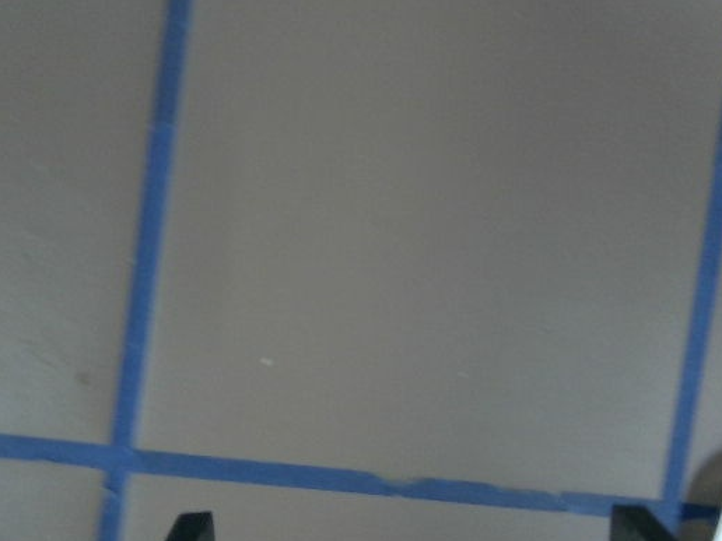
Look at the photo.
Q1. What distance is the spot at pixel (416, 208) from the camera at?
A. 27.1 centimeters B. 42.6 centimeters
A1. A

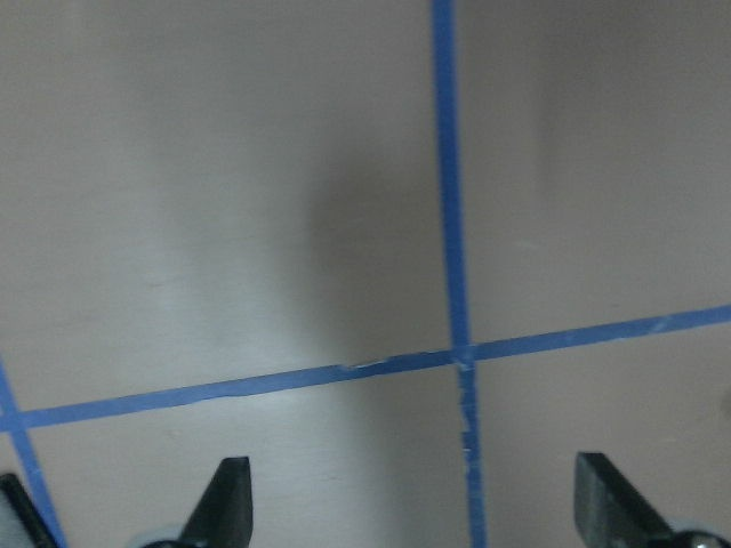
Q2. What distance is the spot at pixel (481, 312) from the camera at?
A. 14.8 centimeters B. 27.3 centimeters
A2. B

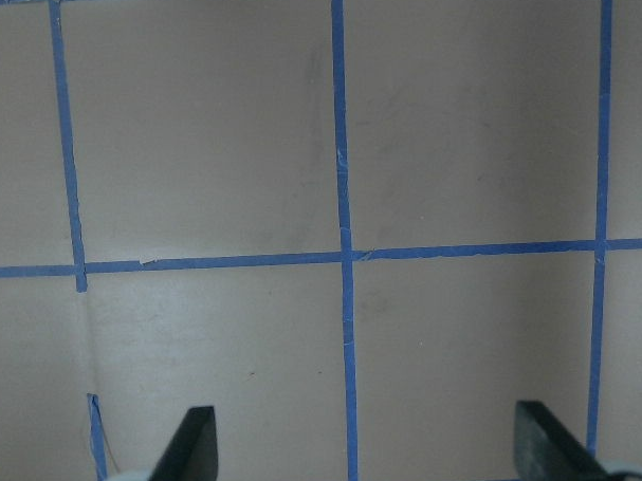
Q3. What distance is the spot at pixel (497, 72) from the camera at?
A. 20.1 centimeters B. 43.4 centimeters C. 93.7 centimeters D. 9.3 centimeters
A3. B

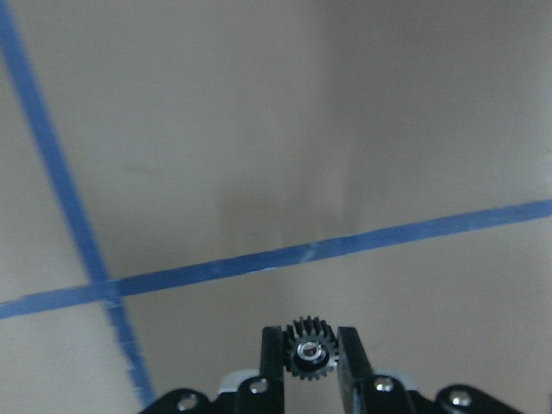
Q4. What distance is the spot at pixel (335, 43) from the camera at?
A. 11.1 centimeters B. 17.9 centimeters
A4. B

